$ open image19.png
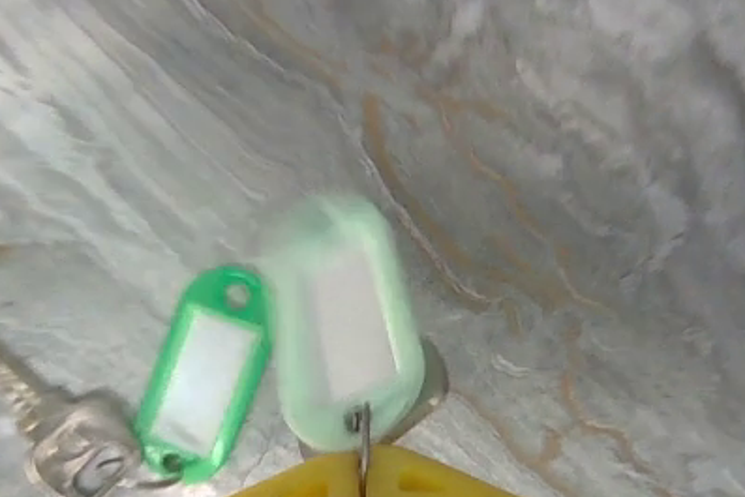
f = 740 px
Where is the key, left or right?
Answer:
left
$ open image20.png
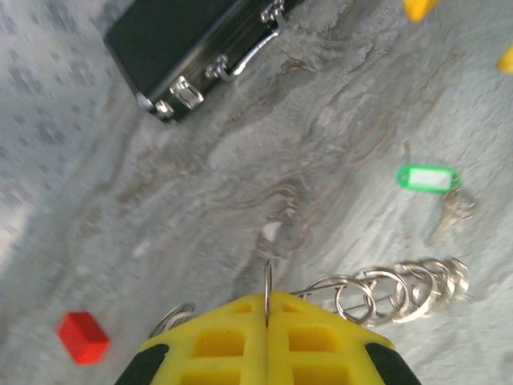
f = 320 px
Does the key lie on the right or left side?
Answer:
right
